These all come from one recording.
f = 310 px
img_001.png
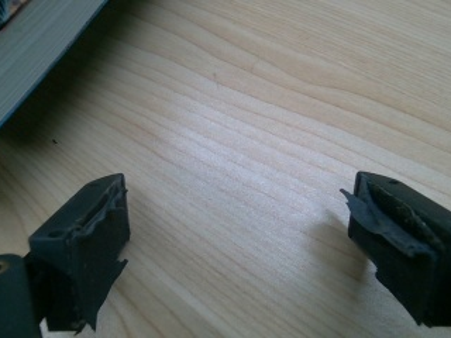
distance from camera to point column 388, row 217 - 8 centimeters
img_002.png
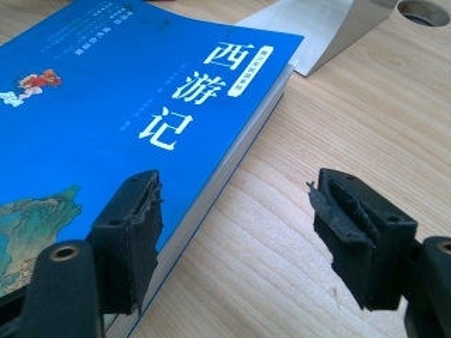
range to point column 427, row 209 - 18 centimeters
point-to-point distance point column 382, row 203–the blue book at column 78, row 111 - 15 centimeters
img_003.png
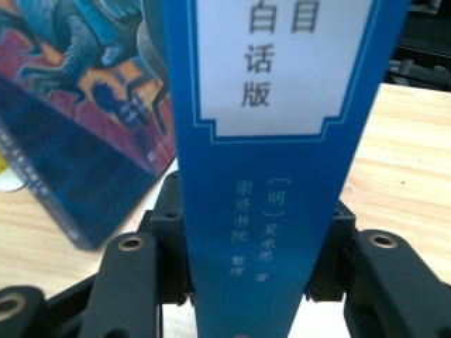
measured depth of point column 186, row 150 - 5 centimeters
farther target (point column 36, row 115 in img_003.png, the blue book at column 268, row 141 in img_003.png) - point column 36, row 115 in img_003.png
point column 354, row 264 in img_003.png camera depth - 7 centimeters
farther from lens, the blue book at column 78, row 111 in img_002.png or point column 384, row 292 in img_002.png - the blue book at column 78, row 111 in img_002.png
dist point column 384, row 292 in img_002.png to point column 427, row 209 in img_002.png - 14 centimeters
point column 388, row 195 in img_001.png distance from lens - 8 centimeters
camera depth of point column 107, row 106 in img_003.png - 17 centimeters
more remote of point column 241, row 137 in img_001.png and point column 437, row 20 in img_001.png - point column 437, row 20 in img_001.png
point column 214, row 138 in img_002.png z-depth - 15 centimeters
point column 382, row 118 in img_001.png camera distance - 13 centimeters
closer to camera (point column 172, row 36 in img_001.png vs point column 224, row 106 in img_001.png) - point column 224, row 106 in img_001.png
